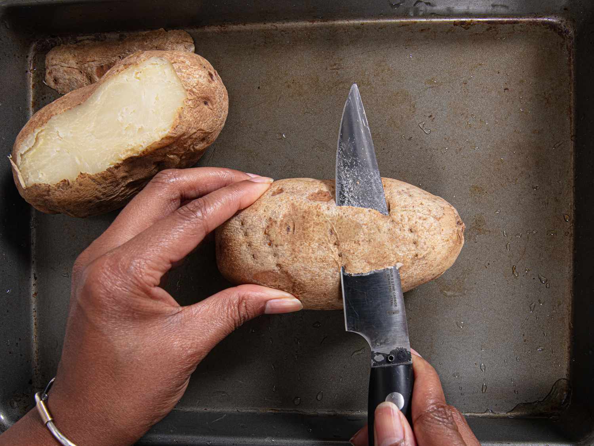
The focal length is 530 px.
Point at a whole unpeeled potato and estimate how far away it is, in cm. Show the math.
Pixel: (336, 239)
Opposite edges: (216, 246), (462, 232)
Apparent size = √((462 - 216)² + (246 - 232)²) = 246 px
Actual size ≈ 13.3 cm
Distance = focal length × actual size / apparent size = 530 × 13.3 / 246 = 28.7 cm
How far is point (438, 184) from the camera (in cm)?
34.8
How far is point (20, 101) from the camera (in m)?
0.360
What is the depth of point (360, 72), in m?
0.353
